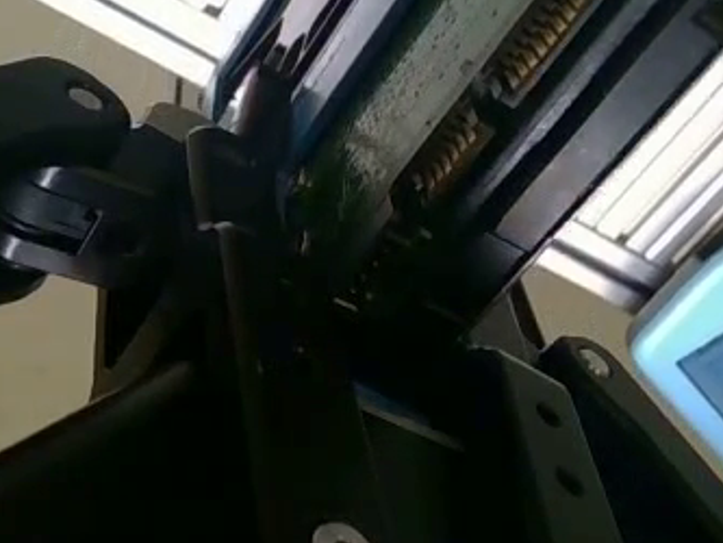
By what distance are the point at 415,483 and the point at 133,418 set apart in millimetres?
31

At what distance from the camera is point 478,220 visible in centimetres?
10.4

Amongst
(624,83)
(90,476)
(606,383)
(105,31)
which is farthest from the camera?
(105,31)

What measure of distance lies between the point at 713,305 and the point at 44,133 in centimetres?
47.6

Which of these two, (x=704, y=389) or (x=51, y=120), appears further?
(x=704, y=389)

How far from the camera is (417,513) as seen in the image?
0.090 metres

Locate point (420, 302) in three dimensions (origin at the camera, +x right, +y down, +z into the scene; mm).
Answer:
(7, 4, 109)

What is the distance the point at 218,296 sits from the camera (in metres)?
0.091

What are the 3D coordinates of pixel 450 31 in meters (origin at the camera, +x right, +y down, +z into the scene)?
(0.011, -0.030, 0.107)

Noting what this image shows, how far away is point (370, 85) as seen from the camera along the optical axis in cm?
12.1

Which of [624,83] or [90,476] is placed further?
[624,83]

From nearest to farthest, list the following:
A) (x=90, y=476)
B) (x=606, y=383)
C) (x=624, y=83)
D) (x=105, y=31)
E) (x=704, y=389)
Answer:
1. (x=90, y=476)
2. (x=624, y=83)
3. (x=606, y=383)
4. (x=105, y=31)
5. (x=704, y=389)

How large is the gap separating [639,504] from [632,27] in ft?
0.184

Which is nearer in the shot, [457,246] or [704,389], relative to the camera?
[457,246]

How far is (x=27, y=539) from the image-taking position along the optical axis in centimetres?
6.5

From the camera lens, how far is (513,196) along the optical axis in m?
0.102

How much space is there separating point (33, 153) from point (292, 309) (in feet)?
0.115

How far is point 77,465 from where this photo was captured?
0.237 feet

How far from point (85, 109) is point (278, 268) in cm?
3.3

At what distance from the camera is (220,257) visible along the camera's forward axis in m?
0.096

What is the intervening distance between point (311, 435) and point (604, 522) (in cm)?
3.2

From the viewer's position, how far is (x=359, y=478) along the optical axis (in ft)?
0.256

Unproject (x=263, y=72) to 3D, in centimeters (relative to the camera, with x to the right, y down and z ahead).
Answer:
(-1.7, -3.5, 14.9)
